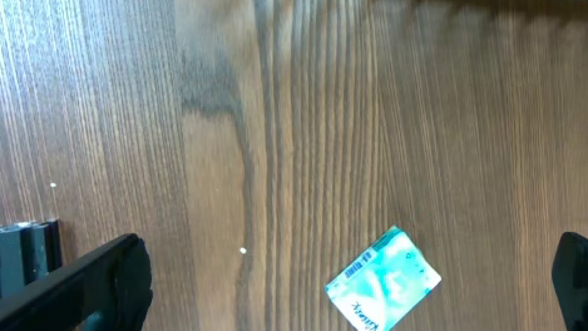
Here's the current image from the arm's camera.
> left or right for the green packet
Right.
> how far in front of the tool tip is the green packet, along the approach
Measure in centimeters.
15.0 cm.
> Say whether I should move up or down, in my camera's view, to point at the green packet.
Down.
